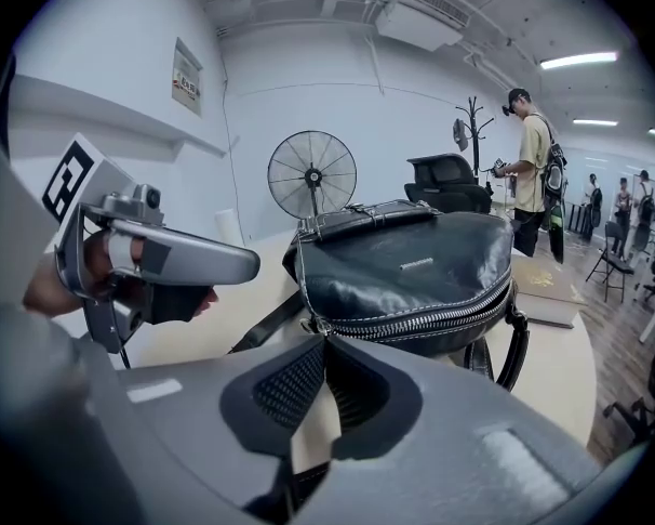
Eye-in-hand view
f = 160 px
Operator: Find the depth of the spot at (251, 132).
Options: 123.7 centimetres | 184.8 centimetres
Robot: 123.7 centimetres
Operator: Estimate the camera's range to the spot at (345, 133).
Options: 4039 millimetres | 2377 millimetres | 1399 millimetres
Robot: 1399 millimetres
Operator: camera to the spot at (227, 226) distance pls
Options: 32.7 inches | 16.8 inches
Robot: 16.8 inches
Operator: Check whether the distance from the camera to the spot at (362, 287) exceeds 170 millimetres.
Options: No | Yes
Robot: No
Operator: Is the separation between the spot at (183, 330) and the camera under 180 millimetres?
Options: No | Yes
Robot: No
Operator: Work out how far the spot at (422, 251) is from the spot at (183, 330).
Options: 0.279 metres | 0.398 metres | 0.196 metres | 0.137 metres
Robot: 0.398 metres
